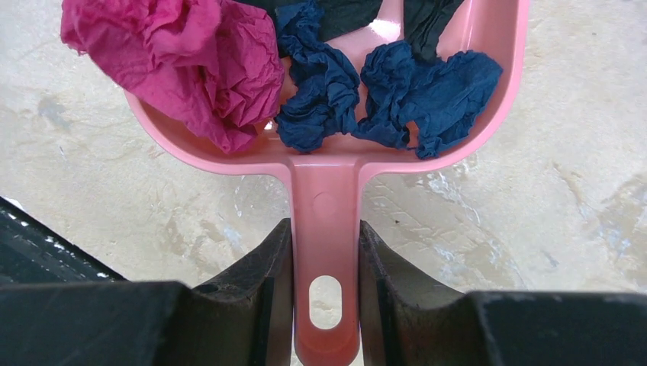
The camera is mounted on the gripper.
The magenta wad at (183, 62) sits 9.6 cm from the camera.
The surface at (80, 242) sits 22.0 cm from the camera.
The pink dustpan at (323, 179) sits 12.1 cm from the camera.
The surface at (162, 220) sits 21.6 cm from the camera.
The surface at (455, 293) sits 7.5 cm from the camera.
